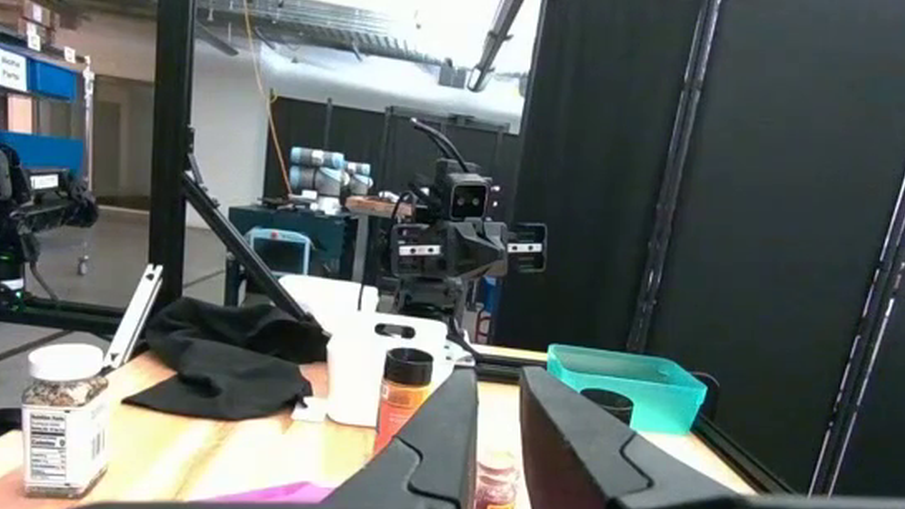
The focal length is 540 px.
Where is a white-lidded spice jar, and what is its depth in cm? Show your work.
Position in the image: (63, 405)
Opposite edges: (65, 344), (65, 496)
Apparent size = 496 − 344 = 152 px
Actual size ≈ 11.2 cm
Distance from the camera = focal length × actual size / apparent size = 540 × 11.2 / 152 = 39.8 cm
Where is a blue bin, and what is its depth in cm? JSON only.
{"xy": [678, 388], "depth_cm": 65.6}
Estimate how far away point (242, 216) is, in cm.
288.7
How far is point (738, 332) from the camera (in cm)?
140.6
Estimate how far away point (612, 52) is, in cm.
148.4
